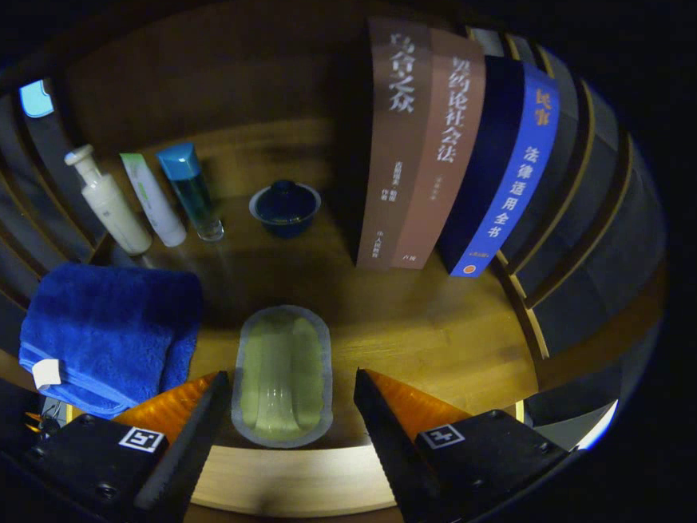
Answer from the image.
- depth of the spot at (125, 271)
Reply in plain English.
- Roughly 6.6 in from the viewpoint.
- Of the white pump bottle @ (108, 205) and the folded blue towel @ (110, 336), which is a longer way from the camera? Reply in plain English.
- My answer is the white pump bottle.
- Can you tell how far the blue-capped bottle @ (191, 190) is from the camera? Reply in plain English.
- It's 8.5 in away.
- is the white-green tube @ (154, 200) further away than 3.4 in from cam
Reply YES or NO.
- YES
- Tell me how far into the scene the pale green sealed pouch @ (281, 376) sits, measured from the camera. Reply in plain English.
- It's roughly 7.1 in from the lens.
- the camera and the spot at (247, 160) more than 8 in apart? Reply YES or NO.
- YES
